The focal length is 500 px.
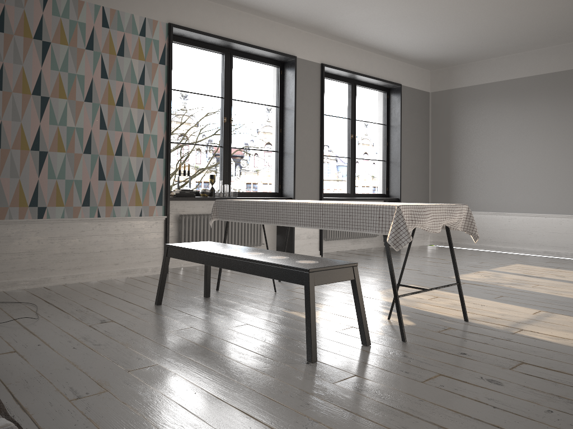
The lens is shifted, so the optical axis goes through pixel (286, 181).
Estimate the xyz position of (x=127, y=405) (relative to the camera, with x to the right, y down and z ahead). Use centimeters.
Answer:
(-63, 89, 196)

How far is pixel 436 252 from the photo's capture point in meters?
7.34

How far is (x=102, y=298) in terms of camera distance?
3.89 m

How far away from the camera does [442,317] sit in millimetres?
3421

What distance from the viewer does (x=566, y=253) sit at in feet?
22.5

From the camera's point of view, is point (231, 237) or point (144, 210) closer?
point (144, 210)

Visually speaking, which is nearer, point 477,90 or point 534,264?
point 534,264

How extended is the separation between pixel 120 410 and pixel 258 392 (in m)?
0.55

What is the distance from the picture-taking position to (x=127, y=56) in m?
4.91

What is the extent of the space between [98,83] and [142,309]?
2314 millimetres

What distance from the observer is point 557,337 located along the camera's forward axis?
2.97 m

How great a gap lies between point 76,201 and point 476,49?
5866 mm

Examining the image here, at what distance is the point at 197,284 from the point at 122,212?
1.06 meters

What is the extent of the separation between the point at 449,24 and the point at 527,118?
7.06 feet

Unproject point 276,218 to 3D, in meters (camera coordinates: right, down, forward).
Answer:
(-0.08, 0.28, 3.62)

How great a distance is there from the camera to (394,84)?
7.80 meters

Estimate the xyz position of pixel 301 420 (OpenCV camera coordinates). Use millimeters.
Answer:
(57, 892, 1839)

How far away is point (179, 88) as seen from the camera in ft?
132

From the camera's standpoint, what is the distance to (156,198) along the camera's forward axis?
5097 millimetres

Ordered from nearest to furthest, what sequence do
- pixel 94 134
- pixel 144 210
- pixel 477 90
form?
pixel 94 134 → pixel 144 210 → pixel 477 90

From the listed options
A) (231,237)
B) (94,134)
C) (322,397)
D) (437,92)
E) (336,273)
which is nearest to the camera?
(322,397)

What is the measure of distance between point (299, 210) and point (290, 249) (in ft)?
9.80
